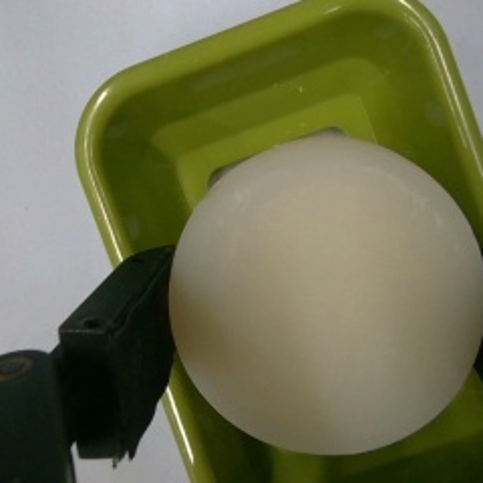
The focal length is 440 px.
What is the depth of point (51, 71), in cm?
14.4
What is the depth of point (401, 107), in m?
0.116
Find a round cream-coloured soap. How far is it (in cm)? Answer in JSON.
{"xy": [329, 272], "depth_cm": 6.9}
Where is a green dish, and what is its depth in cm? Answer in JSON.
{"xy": [339, 65], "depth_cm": 11.9}
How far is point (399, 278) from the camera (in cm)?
6.9
